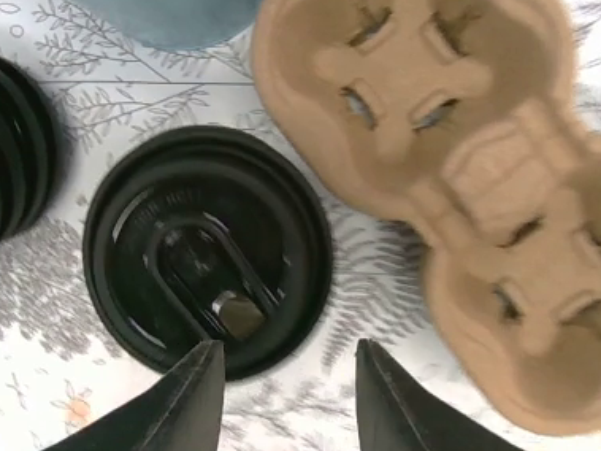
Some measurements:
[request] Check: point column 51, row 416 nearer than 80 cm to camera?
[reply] Yes
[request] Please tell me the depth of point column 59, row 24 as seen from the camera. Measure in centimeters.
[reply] 30.6 cm
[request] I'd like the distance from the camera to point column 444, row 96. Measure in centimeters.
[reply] 26.9 cm
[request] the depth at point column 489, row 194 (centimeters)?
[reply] 23.3 cm
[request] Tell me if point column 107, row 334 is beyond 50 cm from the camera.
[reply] No
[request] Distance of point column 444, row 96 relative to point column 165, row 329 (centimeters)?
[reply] 15.2 cm
